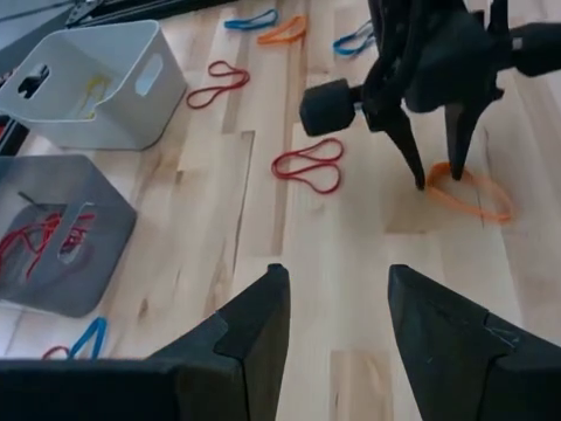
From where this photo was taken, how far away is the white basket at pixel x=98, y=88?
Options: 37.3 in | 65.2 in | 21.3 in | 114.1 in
21.3 in
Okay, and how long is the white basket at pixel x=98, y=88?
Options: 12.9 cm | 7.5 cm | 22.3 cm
22.3 cm
